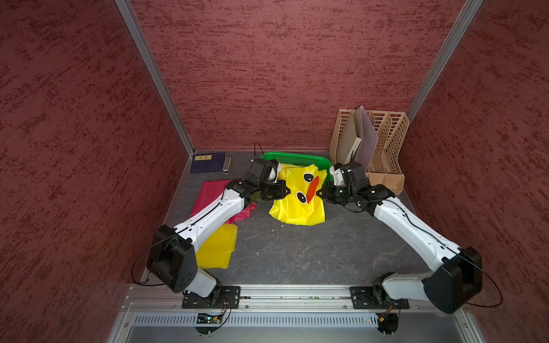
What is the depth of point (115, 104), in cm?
70.4
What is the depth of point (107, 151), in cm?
66.5
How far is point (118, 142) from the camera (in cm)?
71.0
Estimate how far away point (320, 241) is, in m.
0.894
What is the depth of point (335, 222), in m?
0.950
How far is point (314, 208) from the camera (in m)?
0.804
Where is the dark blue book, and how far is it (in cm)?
(212, 162), 115.1 cm
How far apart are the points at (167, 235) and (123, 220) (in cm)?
44.5
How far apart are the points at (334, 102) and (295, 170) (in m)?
0.410
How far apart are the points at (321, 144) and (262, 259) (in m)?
0.717
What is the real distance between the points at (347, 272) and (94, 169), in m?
0.939
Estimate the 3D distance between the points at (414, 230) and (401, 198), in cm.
65.5
